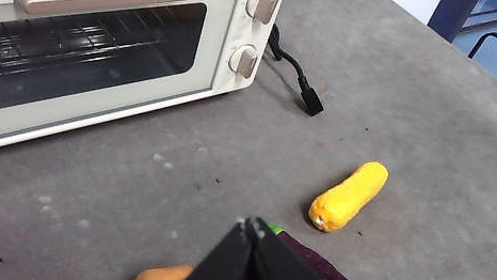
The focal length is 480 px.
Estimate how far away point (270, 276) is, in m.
0.10
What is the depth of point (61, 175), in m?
0.47
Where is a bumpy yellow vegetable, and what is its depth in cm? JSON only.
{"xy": [336, 205], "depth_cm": 49.5}
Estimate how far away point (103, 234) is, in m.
0.44
